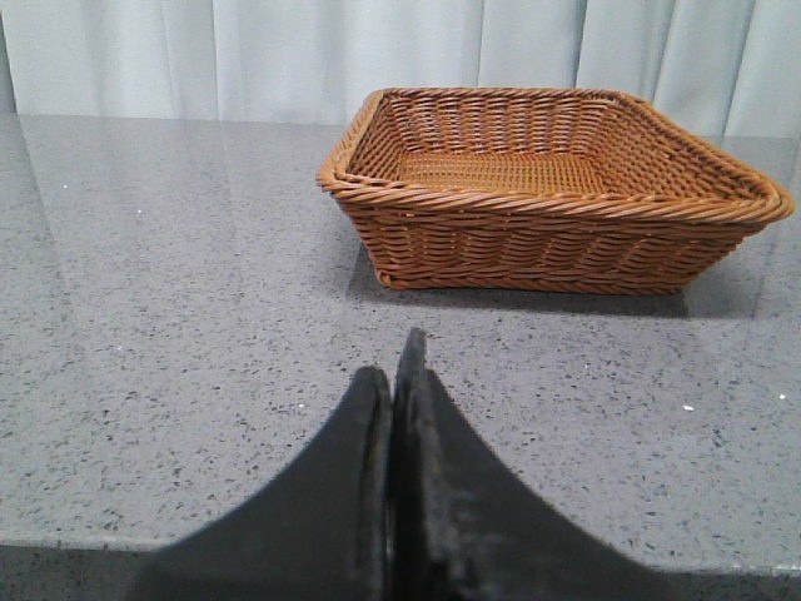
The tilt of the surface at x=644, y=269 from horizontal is 59°.
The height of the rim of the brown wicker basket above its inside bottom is 5.8 centimetres.
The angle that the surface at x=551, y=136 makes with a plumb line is 16°.
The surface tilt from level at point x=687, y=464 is 0°.
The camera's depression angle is 28°.
